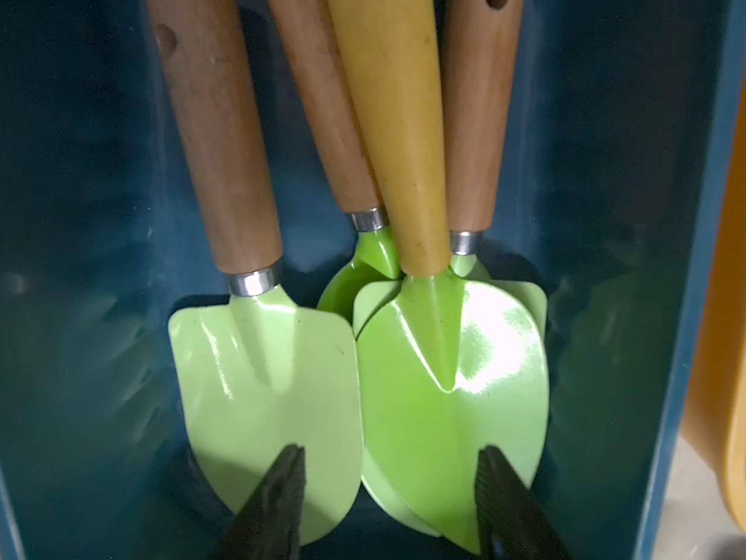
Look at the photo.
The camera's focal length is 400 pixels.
[request] My fingers vs the dark blue bin at pixel column 61, row 241: how far apart, left to right? (in m) Use a full sentence.
[reply] The lateral shift required before the jaws line up with the dark blue bin at pixel column 61, row 241 is 0.087 m left.
[request] Lateral shift needed to align the end effector with the green-bladed shovel at pixel column 264, row 356? (in m) Use a full sentence.
[reply] The side offset from the fingertips to the green-bladed shovel at pixel column 264, row 356 works out to 0.048 m left.
[request] Wrist camera view: which way, up or down, to aim the gripper at the dark blue bin at pixel column 61, row 241? Use a full sentence.
[reply] The gripper, to aim squarely at the dark blue bin at pixel column 61, row 241, must move in the image up.
